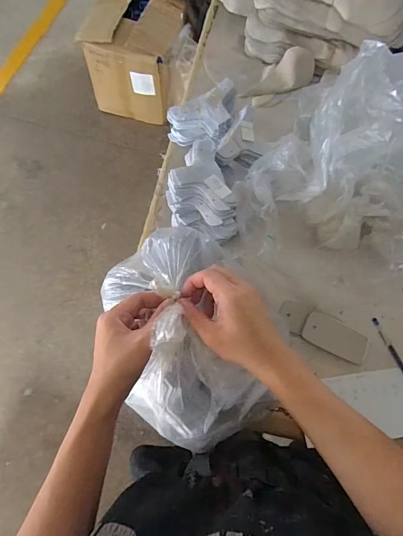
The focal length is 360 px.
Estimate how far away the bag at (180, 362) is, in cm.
44.0
